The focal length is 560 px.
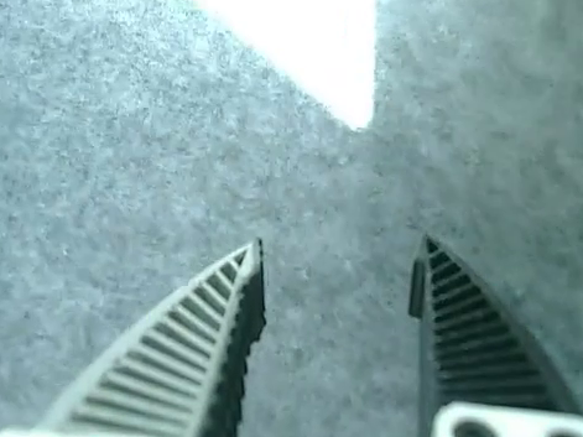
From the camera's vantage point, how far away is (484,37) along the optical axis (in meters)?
0.16

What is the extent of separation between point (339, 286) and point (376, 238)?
1.9cm

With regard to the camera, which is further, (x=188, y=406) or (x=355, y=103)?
(x=355, y=103)

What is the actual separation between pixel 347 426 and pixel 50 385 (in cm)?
9.4

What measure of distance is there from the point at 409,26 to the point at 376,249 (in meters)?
0.07

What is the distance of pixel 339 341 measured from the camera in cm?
17.6

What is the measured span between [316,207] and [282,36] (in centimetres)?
5.1

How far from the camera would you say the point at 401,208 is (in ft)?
0.55

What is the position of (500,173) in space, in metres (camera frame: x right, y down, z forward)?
(0.062, -0.013, 0.164)

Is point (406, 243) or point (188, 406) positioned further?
point (406, 243)

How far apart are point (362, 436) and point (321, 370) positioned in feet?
0.08

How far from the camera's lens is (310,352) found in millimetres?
178

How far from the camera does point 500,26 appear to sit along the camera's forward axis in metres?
0.16

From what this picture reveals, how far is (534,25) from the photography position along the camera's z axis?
0.16 m

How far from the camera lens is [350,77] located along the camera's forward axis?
6.39 inches

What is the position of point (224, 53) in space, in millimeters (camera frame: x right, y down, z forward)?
(-20, -48, 164)

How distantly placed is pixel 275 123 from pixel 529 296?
9.3 cm

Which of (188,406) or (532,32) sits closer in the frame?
(188,406)

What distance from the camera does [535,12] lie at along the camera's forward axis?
0.514 ft

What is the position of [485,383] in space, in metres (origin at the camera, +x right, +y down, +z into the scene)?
(0.032, 0.027, 0.093)

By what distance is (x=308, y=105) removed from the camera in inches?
6.48
